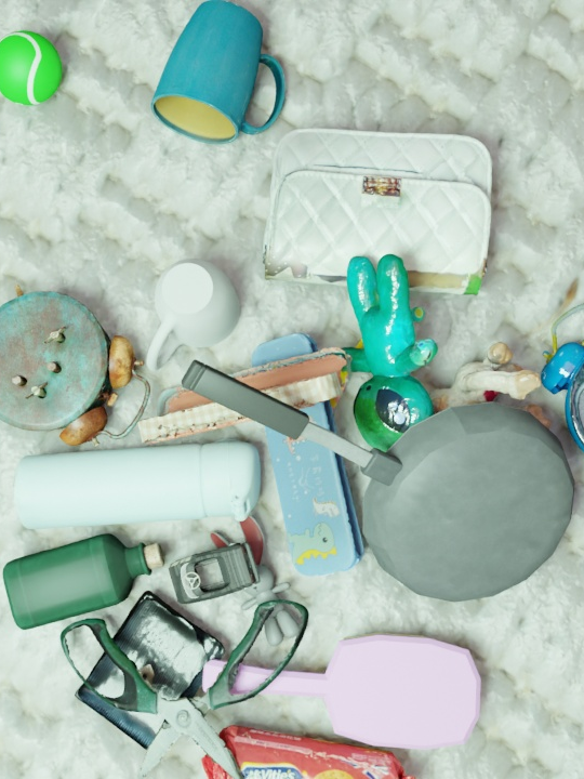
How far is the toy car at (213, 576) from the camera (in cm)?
84.4
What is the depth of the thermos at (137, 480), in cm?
85.9
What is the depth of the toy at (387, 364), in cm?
82.2
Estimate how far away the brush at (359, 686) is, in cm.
83.7
